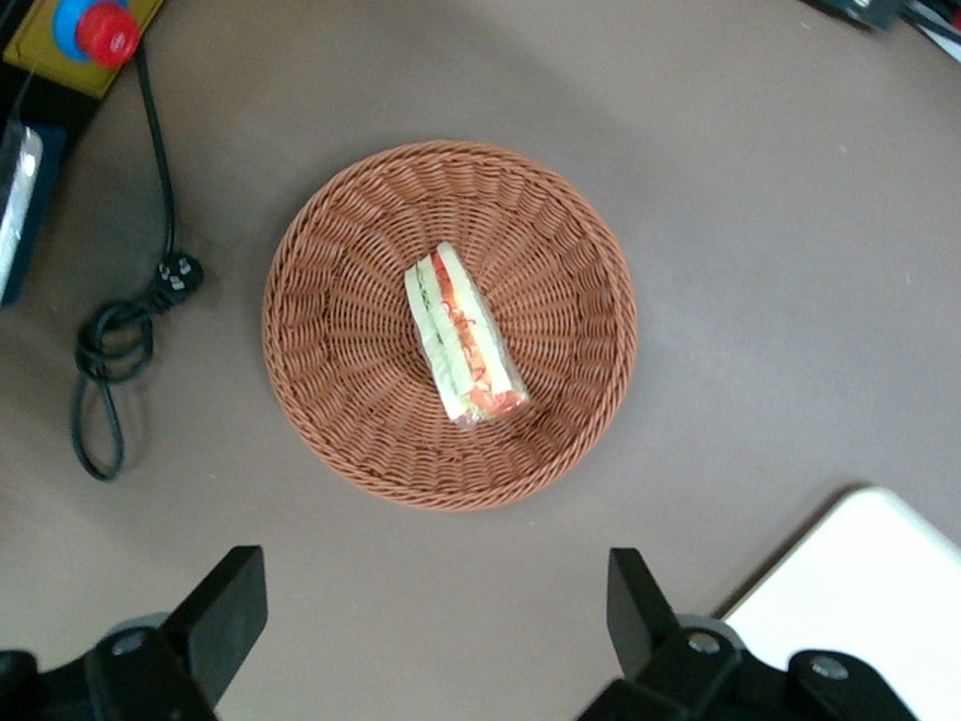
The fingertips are 357 mm off the table.
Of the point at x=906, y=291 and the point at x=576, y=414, the point at x=906, y=291 is lower.
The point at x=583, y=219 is 59 mm above the table.
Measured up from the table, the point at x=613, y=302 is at 56 mm.
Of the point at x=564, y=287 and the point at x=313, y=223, the point at x=313, y=223 is higher.
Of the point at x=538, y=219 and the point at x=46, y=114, the point at x=538, y=219 is lower.
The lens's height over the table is 507 mm.
